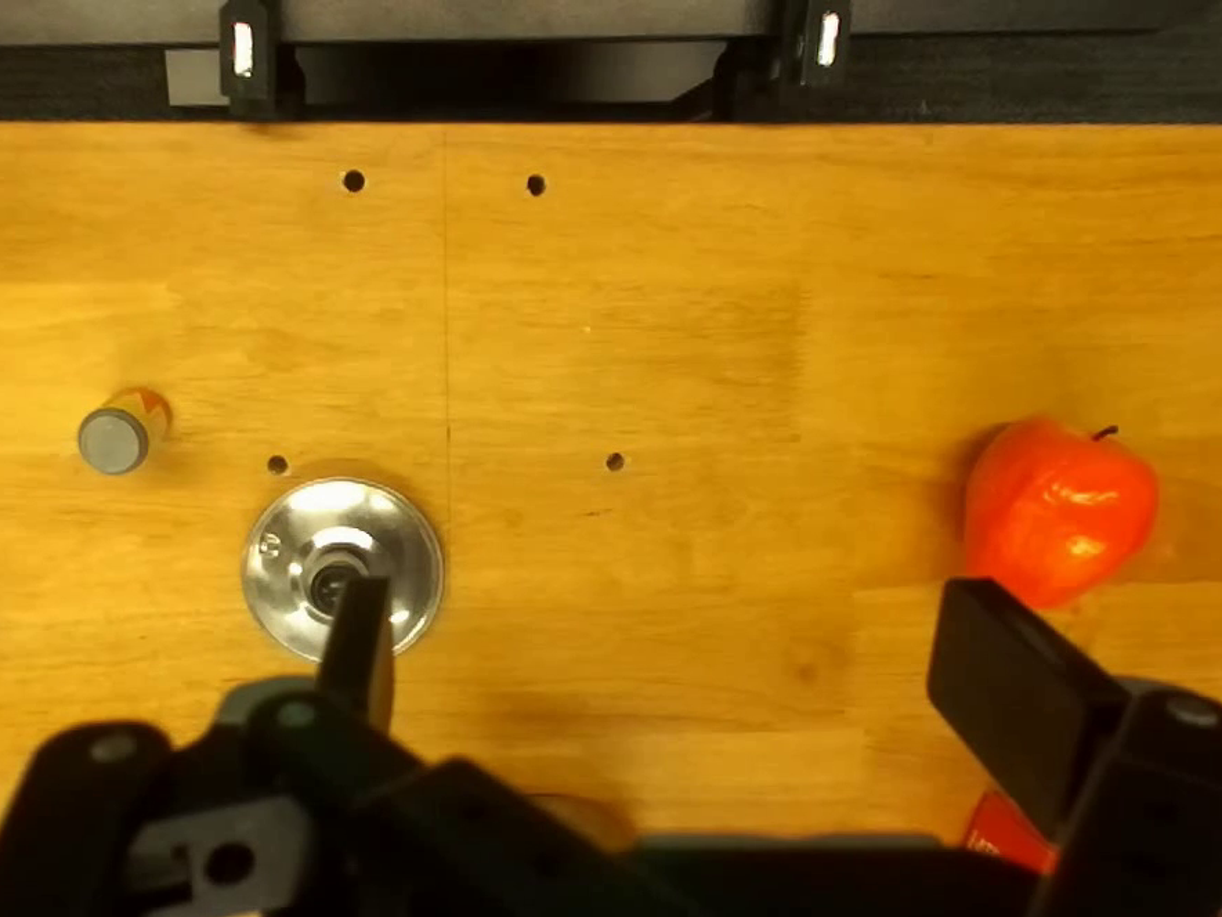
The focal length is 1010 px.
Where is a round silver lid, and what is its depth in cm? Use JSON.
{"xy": [342, 530], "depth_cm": 46.9}
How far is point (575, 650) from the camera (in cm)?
50.6
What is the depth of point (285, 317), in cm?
45.6
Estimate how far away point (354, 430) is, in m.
0.47
